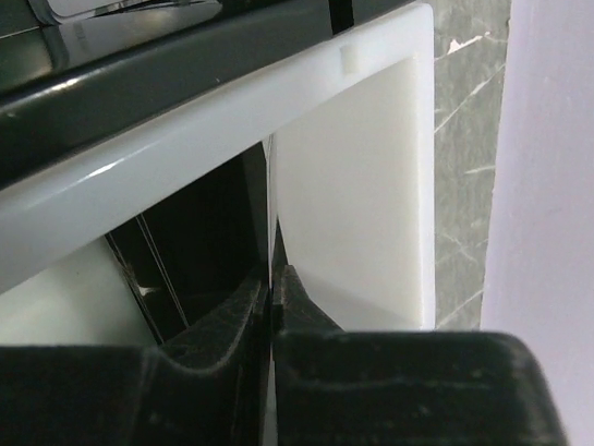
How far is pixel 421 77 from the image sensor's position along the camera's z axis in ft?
0.358

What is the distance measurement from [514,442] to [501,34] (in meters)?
0.367

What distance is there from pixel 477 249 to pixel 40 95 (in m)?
0.433

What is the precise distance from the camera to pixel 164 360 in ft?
0.111

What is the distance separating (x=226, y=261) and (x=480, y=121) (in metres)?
0.267

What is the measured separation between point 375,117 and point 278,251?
0.085 metres

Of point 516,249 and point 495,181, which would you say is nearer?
point 495,181

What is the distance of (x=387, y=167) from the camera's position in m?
0.127

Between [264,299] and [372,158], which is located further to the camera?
[372,158]

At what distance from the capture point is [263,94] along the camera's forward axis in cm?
7.4

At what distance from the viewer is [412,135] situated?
0.117 m

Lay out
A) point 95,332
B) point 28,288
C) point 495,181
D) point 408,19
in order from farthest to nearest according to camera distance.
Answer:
point 495,181, point 95,332, point 28,288, point 408,19

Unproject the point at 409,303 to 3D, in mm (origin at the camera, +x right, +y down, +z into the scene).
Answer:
(40, 29, 153)

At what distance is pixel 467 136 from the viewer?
333mm

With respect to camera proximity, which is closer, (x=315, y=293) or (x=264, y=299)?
(x=264, y=299)

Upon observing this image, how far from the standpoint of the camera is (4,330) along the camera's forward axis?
12.5 centimetres

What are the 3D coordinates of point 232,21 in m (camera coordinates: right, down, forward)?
(-0.010, -0.032, 0.067)

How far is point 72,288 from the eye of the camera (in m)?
0.136

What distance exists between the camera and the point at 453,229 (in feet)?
1.202

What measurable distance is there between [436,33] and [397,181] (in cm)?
17.7

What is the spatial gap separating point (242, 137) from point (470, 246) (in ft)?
1.244

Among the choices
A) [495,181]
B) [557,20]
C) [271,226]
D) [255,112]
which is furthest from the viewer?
[495,181]

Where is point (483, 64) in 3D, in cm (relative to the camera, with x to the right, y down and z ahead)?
(13.9, -11.8, 31.9)
